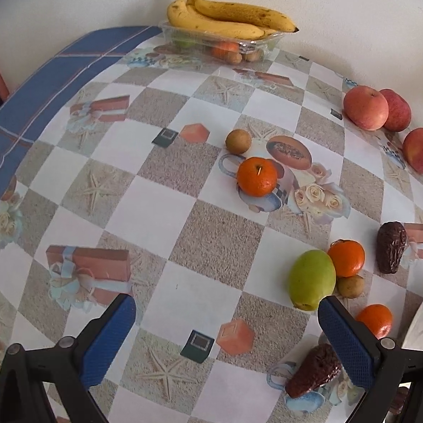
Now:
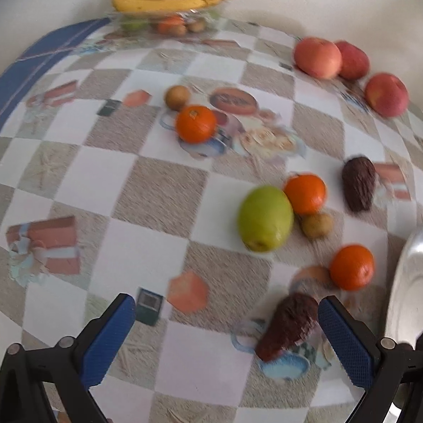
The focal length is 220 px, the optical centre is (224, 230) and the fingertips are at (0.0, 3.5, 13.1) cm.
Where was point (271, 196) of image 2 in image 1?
[322, 264]
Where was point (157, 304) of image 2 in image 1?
[208, 345]
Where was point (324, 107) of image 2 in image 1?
[368, 164]
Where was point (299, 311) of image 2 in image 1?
[328, 360]
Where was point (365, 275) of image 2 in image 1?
[383, 332]
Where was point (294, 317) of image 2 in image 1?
[323, 366]
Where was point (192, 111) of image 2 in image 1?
[258, 166]
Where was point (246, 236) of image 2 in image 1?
[297, 298]
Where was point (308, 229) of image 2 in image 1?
[343, 288]
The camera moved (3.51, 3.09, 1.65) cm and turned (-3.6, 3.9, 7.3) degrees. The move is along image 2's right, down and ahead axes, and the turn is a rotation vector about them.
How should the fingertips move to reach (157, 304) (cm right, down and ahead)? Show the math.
In image 1: (208, 345)
Lens distortion: too large to triangulate
Depth: about 15.0 cm
Right of the camera: about -4.9 cm
Down from the camera: about 5.4 cm
From the fingertips = (right, down, depth) - fingertips = (-4.9, 5.4, 15.0) - (0.0, 3.5, 13.1) = (-4.9, 1.9, 1.9) cm
Would closing now pinch that exact spot? no
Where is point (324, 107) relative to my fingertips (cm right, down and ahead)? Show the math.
In image 1: (368, 164)
Lens distortion: too large to triangulate
Depth: about 22.6 cm
Right of the camera: about 12.6 cm
Down from the camera: about -15.6 cm
From the fingertips = (right, down, depth) - fingertips = (12.6, -15.6, 22.6) - (0.0, 3.5, 13.1) = (12.6, -19.1, 9.5) cm
Would closing now pinch that exact spot? no
